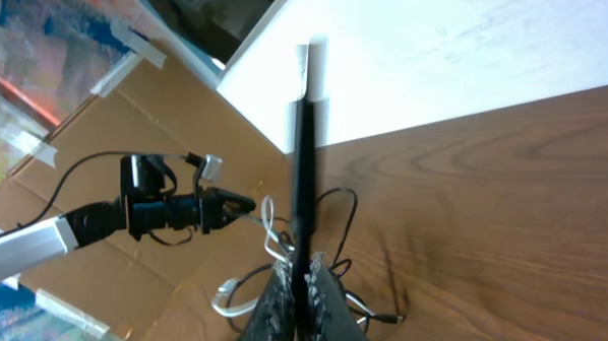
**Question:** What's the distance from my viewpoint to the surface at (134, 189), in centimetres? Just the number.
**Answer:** 51.2

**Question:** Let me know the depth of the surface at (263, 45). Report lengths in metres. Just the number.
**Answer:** 0.784

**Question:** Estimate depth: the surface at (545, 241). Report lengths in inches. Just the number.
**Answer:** 13.5

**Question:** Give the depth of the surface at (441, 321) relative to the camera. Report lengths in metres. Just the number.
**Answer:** 0.362

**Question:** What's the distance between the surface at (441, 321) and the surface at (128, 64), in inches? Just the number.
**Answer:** 43.3

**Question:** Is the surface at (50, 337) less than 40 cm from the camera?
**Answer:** nope

